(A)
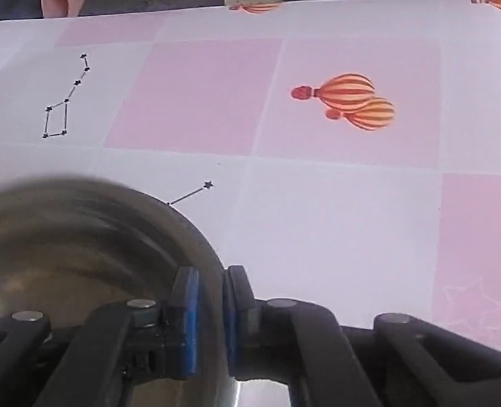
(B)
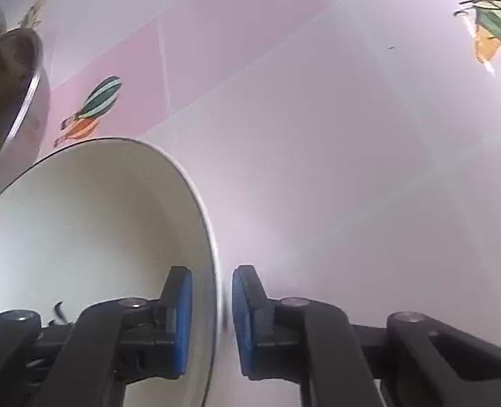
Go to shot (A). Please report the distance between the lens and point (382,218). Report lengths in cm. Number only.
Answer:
24.6
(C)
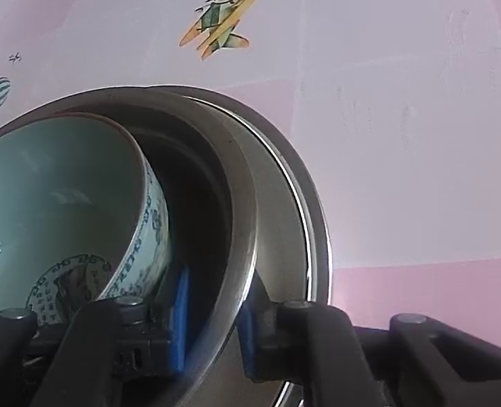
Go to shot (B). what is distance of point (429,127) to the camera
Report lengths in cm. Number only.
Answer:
16.7
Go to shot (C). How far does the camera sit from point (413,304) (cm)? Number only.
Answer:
17.5
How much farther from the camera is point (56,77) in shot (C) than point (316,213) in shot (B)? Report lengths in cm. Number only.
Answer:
16.1
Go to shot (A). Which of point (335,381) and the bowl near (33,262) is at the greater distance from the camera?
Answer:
bowl near (33,262)
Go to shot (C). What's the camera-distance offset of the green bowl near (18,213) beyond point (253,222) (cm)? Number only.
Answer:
4.9
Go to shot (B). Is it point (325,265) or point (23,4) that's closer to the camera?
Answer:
point (325,265)
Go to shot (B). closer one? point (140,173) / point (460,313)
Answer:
point (460,313)
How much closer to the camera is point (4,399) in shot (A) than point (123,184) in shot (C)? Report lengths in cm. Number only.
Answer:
10.5
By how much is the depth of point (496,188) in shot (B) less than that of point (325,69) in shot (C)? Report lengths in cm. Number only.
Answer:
9.7
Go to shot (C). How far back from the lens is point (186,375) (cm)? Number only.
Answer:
11.8
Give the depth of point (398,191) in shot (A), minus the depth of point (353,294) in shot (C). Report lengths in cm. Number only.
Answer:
6.4
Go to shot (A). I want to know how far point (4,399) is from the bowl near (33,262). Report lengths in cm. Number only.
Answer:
13.9
